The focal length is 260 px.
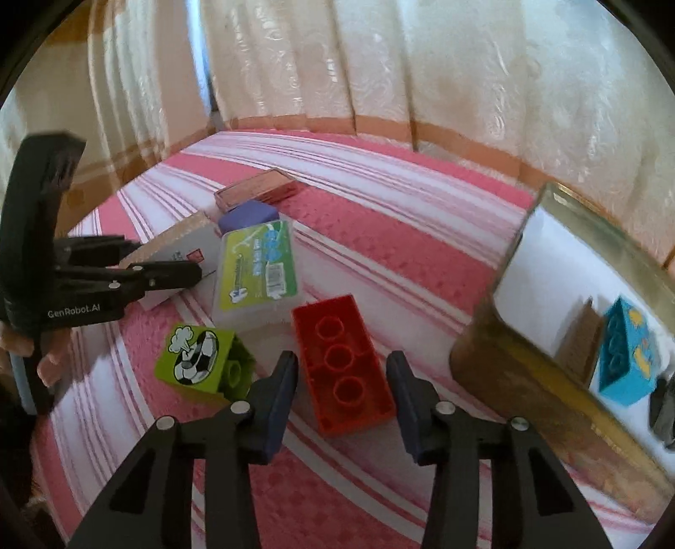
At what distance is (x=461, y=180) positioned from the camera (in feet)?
0.837

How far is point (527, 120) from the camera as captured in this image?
0.190 meters

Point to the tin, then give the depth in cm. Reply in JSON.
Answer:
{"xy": [544, 405], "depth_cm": 7.5}

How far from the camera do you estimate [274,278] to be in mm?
135

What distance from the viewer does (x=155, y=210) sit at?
0.264 m

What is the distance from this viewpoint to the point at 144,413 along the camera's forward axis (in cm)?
10.9

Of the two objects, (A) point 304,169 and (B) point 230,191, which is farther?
(A) point 304,169

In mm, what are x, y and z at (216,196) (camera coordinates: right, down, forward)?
(-120, -91, 218)

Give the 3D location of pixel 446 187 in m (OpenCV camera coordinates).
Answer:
(0.112, -0.110, 0.244)

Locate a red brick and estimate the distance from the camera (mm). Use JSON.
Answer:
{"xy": [343, 362], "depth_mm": 111}

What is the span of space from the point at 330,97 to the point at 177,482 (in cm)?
43.8

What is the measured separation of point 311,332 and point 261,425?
56 mm

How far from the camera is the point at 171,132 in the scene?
1.345 ft

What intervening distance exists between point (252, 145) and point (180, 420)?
41.8 cm

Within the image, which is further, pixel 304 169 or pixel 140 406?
pixel 304 169

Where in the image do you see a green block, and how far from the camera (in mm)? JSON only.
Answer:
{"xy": [201, 358], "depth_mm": 100}

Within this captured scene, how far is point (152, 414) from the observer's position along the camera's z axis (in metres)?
0.109

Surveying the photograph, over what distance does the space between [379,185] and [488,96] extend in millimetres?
178

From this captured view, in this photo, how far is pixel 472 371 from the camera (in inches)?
4.11

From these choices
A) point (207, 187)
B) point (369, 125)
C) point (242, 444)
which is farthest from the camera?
point (369, 125)
